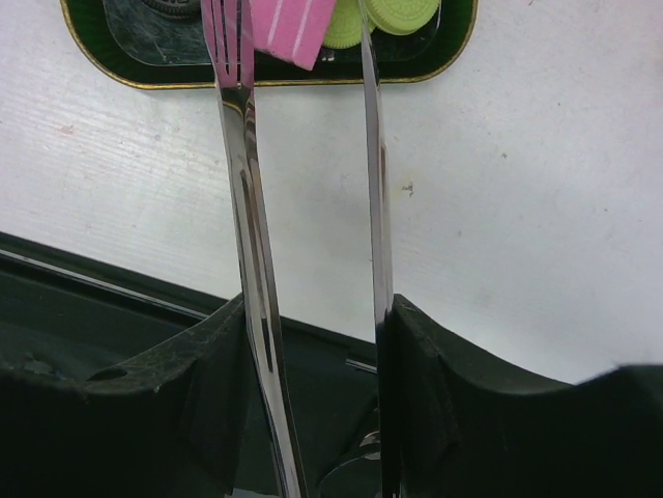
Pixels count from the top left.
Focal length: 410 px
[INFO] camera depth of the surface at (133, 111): 207 millimeters
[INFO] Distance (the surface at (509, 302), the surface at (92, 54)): 282 millimeters
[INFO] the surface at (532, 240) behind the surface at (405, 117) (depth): 41 millimeters
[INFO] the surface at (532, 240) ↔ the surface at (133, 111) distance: 251 millimeters
